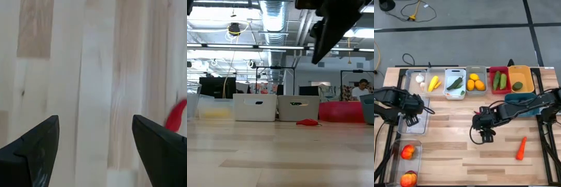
### to reach the small red chili at (176, 115) do the jaws go right?
Yes

### Is the small red chili at (176, 115) beyond where the jaws end up after a 30 centimeters advance along their pointing direction?
No

